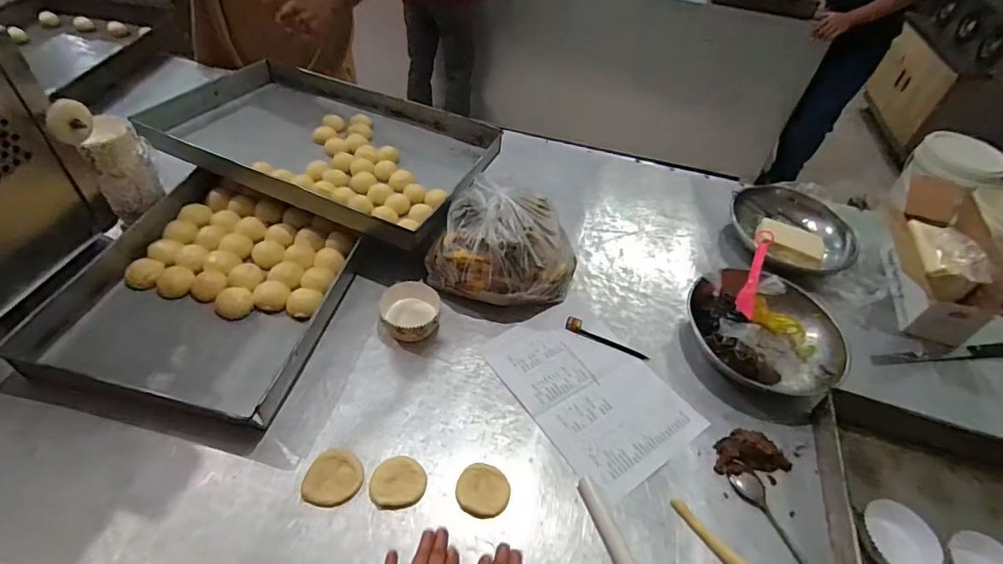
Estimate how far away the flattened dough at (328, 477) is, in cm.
62.0
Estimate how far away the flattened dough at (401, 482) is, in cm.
62.5
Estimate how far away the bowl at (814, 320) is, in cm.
79.5
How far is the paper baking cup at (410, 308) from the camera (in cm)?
77.6
